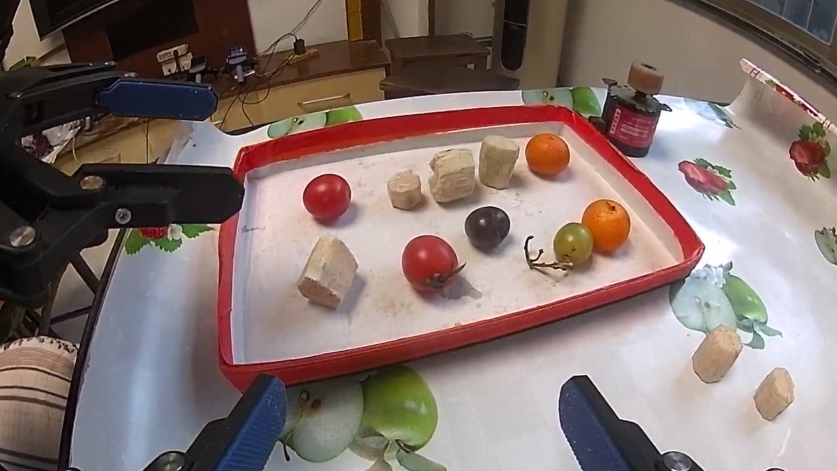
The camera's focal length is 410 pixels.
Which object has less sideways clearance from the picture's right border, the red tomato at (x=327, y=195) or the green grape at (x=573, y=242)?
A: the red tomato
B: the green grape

B: the green grape

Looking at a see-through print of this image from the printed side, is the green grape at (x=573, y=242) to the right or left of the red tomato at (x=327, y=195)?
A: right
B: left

A: right

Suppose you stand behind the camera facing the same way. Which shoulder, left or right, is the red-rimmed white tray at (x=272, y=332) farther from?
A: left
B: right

B: right

